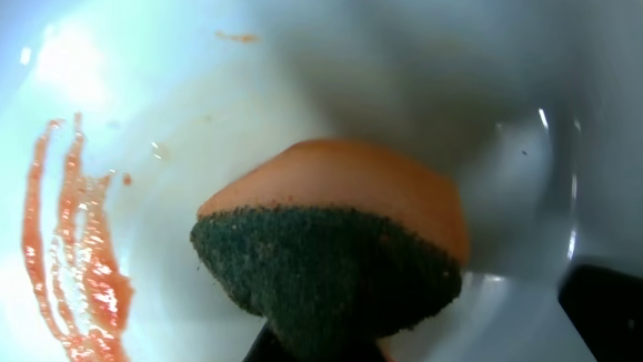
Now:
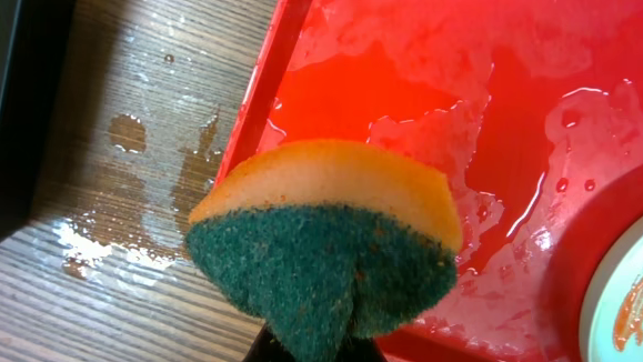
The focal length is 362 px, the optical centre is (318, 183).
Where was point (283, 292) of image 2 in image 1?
moved
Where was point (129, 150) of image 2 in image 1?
out of view
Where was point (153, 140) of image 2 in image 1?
out of view
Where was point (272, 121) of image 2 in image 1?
out of view
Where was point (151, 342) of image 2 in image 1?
out of view
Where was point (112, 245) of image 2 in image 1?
out of view
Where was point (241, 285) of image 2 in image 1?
on the gripper
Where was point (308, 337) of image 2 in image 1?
moved
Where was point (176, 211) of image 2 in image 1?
out of view
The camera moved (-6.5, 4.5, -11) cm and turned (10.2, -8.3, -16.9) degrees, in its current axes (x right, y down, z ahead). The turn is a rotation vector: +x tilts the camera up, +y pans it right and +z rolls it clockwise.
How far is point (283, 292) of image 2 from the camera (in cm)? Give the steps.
Match in image 1: it moved, so can't triangulate
Estimated depth ≈ 7.0 cm
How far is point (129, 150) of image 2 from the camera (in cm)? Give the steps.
Match in image 1: out of view, so can't triangulate
Estimated depth ≈ 20.1 cm
